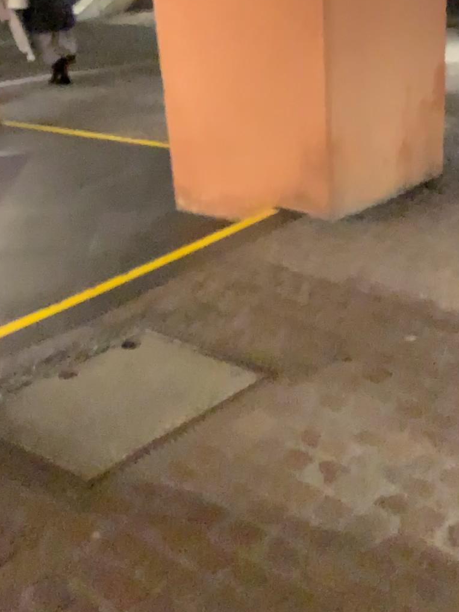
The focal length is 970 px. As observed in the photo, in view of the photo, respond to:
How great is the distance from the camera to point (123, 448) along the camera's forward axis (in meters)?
2.59

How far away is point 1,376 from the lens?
9.82 ft

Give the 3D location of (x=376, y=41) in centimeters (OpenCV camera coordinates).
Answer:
(63, -113, 419)

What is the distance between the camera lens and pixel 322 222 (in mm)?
4212

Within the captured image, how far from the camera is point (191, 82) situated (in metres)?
4.49

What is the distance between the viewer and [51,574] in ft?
6.86

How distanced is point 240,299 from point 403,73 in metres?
1.60

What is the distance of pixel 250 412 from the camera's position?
274 cm

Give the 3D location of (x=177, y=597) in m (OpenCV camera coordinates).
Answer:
(-0.11, 0.61, 2.01)

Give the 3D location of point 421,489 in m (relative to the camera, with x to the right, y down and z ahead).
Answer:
(0.47, 0.45, 2.35)

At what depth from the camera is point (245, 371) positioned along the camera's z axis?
9.75 feet

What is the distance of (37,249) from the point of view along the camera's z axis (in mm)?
4489

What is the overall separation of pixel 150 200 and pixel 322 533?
10.1 feet

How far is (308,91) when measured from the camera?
4.06 meters
